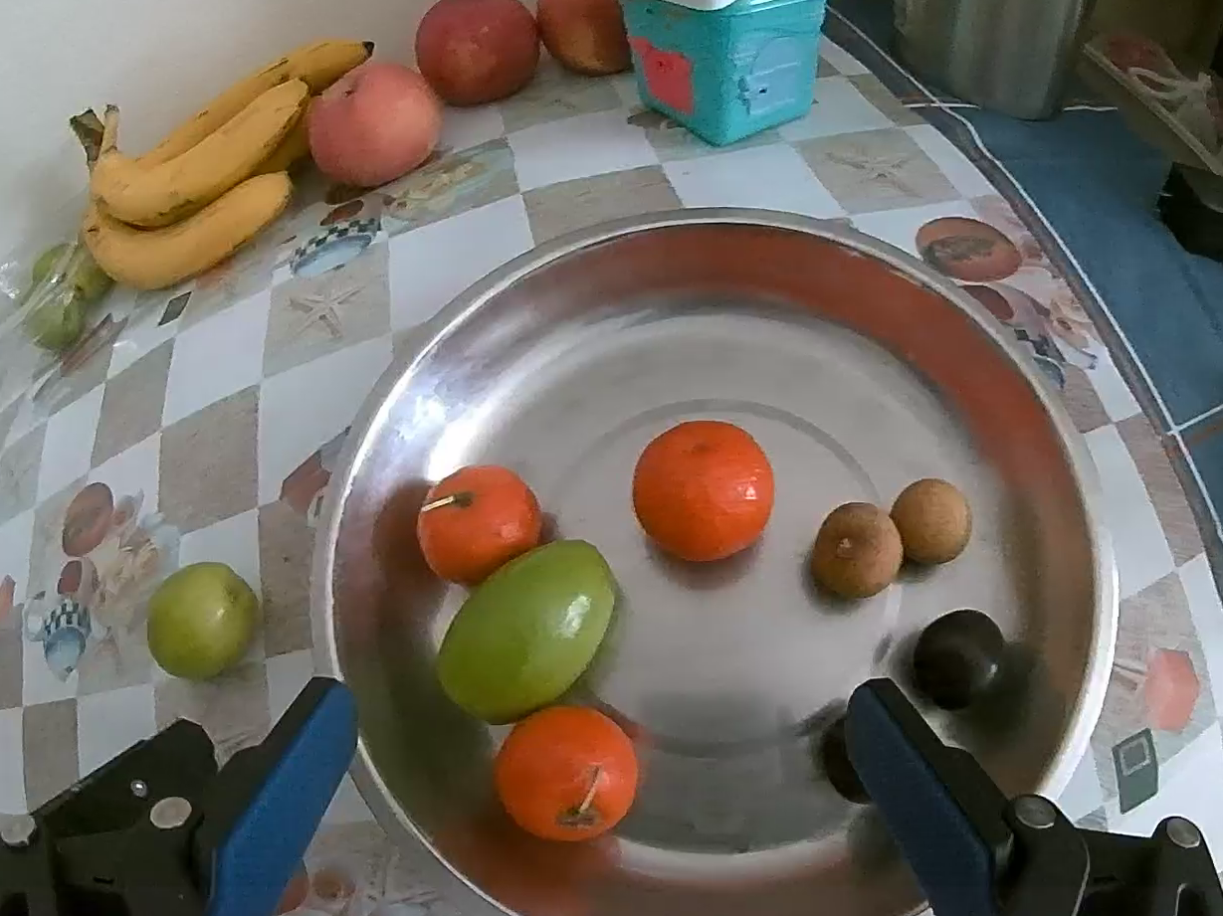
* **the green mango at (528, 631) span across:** 3 cm
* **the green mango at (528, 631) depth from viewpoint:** 15 cm
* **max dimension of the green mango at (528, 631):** 5 cm
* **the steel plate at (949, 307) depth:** 16 cm
